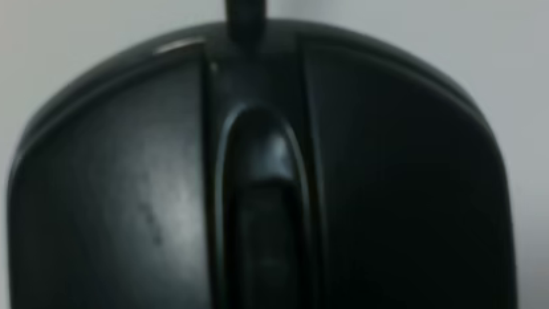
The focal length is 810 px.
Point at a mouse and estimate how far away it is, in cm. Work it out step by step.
Position in the image: (261, 247)
Opposite edges: (8, 242), (512, 242)
Span in the image = 512 − 8 = 504 px
Physical span ≈ 6.1 cm
Distance from the camera = focal length × physical span / span in the image = 810 × 6.1 / 504 = 9.8 cm
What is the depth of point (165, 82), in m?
0.090
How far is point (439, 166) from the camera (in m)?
0.096
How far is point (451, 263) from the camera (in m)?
0.096
